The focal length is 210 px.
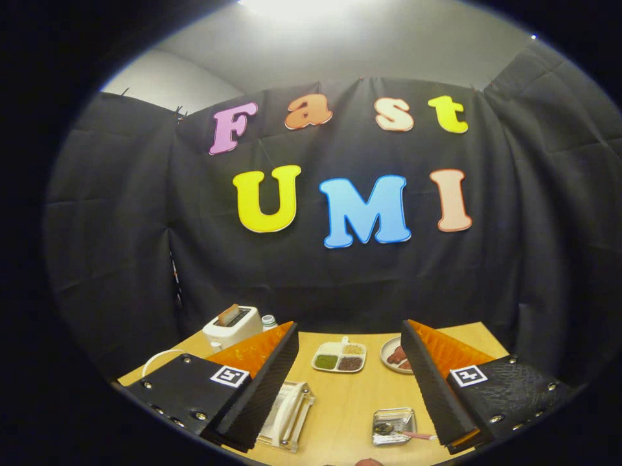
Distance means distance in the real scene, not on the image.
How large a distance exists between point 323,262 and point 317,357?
0.418 m

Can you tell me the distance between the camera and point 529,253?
51.6cm

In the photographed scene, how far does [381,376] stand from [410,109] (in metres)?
1.157

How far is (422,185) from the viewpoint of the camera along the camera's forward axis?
735 mm

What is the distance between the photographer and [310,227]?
0.834 meters

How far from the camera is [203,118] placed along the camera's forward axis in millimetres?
918

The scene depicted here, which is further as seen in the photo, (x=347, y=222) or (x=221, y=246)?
(x=221, y=246)

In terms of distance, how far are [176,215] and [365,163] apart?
38.05 inches

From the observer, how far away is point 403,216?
0.759 metres

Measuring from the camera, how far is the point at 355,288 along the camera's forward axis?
811 millimetres

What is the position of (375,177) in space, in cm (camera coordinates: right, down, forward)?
(24.2, -25.0, 77.3)

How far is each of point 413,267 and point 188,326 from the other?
1.217 metres

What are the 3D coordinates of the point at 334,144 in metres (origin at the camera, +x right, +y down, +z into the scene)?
(0.080, -0.418, 0.796)

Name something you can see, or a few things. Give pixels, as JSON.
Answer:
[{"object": "clear dish rack", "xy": [284, 421]}, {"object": "wooden table", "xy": [349, 401]}, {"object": "shiny metal basket", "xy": [393, 426]}]

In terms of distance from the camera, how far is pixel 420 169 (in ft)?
2.403

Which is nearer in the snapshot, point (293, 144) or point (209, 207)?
point (293, 144)

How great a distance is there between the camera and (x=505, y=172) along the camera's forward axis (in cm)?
58.9
